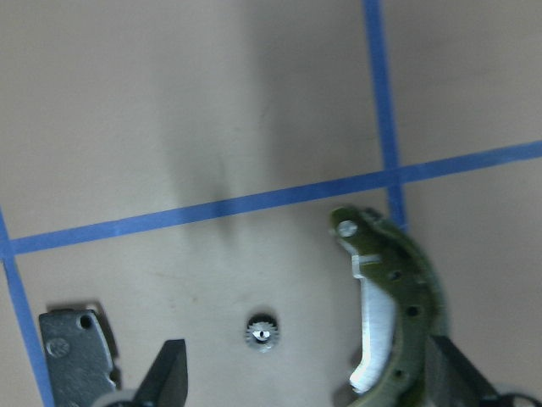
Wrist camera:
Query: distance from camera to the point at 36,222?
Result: The distance from the camera to the point at 36,222 comes out to 23.7 cm.
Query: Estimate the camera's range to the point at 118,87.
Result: The distance between the lens and the point at 118,87 is 22.5 cm.
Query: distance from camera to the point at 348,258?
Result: Along the camera's viewing axis, the point at 348,258 is 24.5 cm out.
